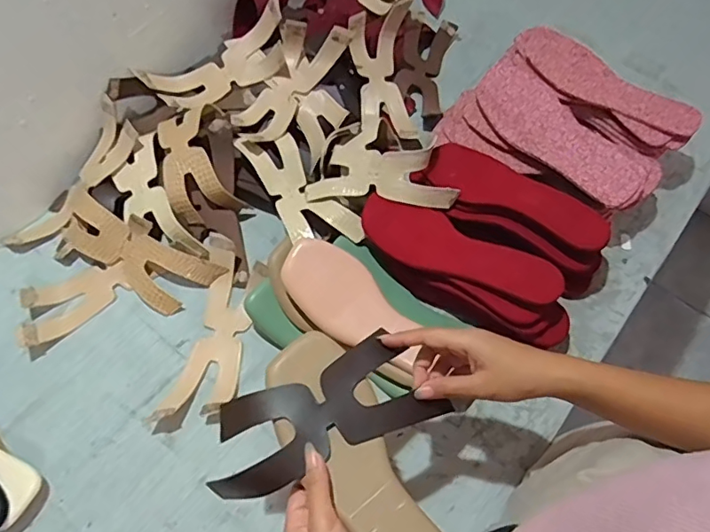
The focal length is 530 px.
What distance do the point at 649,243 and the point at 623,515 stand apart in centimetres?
50.5

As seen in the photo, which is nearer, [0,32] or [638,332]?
[0,32]

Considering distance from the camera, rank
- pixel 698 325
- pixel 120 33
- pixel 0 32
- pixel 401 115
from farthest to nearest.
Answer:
pixel 698 325 → pixel 401 115 → pixel 120 33 → pixel 0 32

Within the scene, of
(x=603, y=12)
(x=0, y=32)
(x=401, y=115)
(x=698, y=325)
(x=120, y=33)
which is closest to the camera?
(x=0, y=32)

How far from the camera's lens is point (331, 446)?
417mm

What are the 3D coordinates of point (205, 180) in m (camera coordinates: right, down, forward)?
(-0.176, -0.102, 0.662)

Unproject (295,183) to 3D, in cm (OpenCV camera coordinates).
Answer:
(-7.2, -10.4, 69.0)

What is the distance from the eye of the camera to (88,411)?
0.618 meters

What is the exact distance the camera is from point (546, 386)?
39.8 centimetres

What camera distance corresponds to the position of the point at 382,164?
0.637 metres

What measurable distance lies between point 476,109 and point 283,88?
258mm

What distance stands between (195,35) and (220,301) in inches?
14.88

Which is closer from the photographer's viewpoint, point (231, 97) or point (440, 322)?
point (440, 322)

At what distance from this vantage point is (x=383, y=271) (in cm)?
65.0

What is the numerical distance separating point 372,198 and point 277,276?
0.146 m

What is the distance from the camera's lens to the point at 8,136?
64.5 centimetres

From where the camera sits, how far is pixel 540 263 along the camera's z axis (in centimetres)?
55.1

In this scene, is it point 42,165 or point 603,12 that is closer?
point 42,165

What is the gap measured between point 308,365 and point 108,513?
30.0 centimetres

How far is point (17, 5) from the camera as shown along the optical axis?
0.582m

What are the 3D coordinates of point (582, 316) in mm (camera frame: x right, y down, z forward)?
(276, 62, 618)

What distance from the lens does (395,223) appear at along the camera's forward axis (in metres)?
0.610

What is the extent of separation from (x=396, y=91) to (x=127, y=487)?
0.597 m
